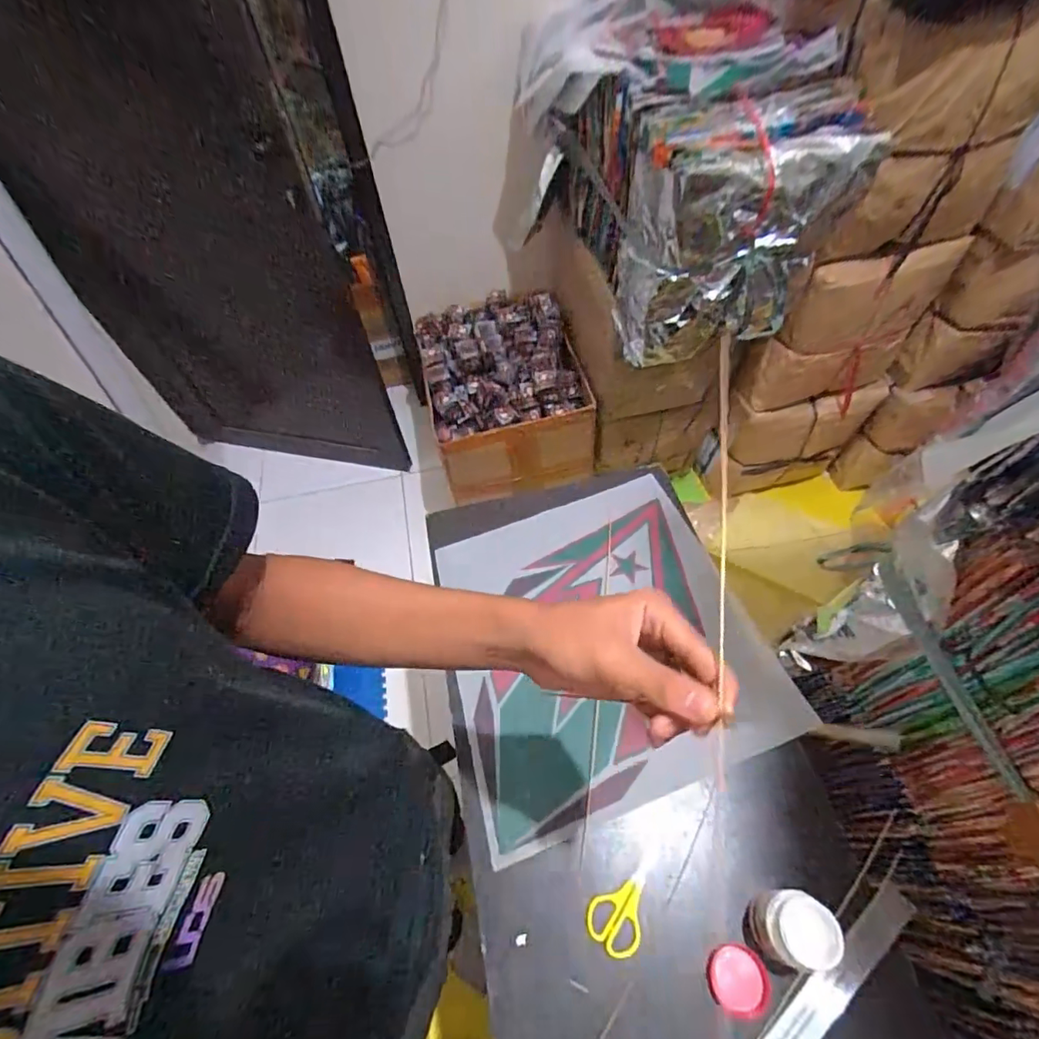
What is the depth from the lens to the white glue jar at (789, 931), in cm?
47.0
